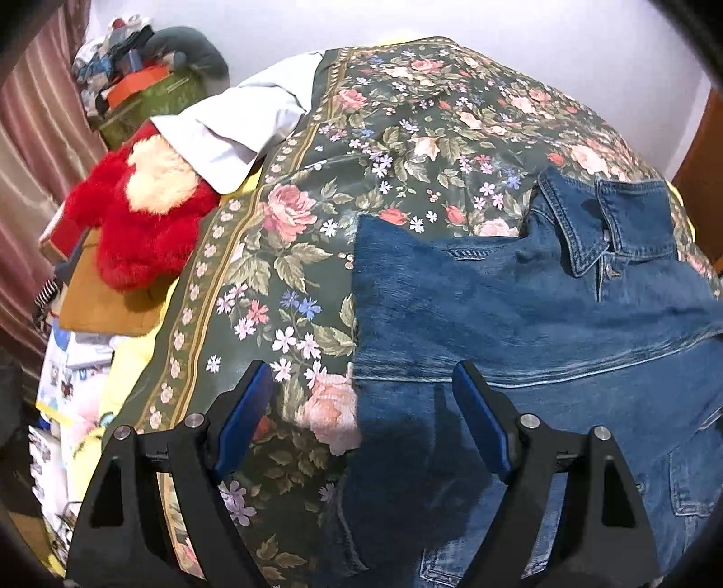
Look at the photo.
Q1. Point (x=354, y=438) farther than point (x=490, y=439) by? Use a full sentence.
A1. The difference in camera distance, point (x=354, y=438) minus point (x=490, y=439), is 73 millimeters.

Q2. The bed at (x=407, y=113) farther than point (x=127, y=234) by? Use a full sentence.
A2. The difference in camera distance, the bed at (x=407, y=113) minus point (x=127, y=234), is 111 millimeters.

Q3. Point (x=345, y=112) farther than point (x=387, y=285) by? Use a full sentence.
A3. The difference in camera distance, point (x=345, y=112) minus point (x=387, y=285), is 168 millimeters.

